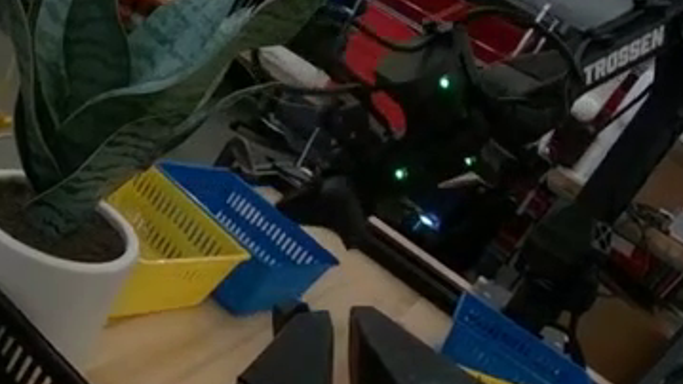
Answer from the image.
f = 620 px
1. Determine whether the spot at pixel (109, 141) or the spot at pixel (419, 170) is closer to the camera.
the spot at pixel (109, 141)
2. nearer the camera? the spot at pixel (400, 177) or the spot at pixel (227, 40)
the spot at pixel (227, 40)
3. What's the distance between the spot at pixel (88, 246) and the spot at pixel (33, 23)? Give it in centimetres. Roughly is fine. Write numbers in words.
eleven centimetres
